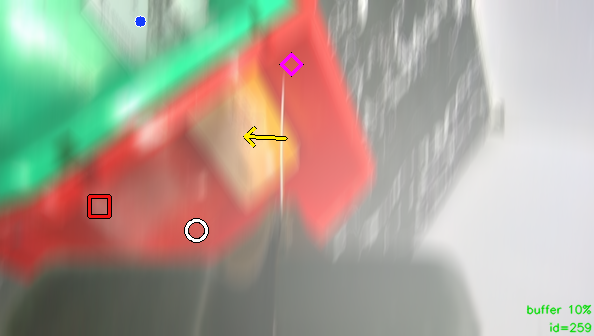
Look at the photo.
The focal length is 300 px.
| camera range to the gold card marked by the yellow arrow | 20.9 cm. |
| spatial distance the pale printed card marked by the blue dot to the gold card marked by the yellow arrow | 8.9 cm. |
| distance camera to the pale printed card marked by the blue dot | 16.6 cm. |
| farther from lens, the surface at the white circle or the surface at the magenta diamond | The surface at the white circle. |
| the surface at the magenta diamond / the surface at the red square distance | 13.9 cm. |
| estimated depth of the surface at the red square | 17.6 cm. |
